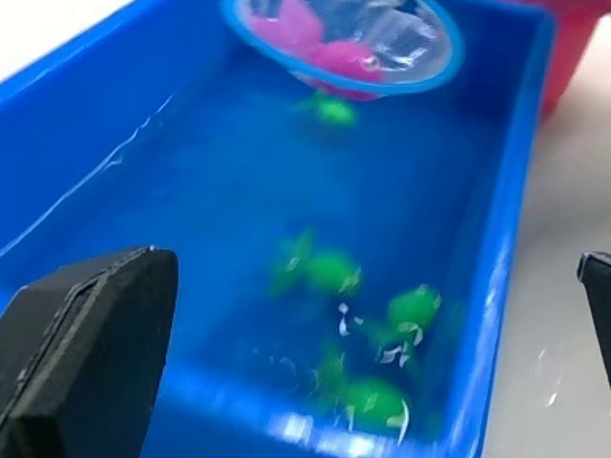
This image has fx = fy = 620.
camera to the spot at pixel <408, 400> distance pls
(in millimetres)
About 219 mm
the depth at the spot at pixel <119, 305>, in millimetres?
About 74 mm
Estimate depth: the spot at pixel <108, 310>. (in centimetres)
About 7.1 cm
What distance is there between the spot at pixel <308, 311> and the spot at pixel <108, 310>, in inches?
About 7.3 in
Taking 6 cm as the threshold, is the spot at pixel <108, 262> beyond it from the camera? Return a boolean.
True
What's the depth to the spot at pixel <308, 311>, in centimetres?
About 25.3 cm
